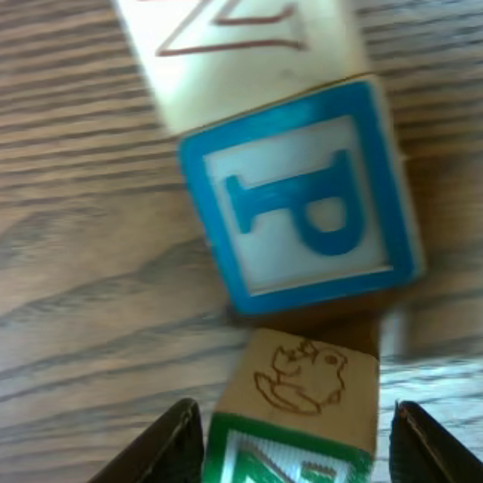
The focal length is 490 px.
How far must the arm move sideways so the gripper is aligned with the whitish block at pixel (240, 43)?
Left: 0.7 centimeters.

Depth estimate for the whitish block at pixel (240, 43), please.
Around 6.5 centimeters.

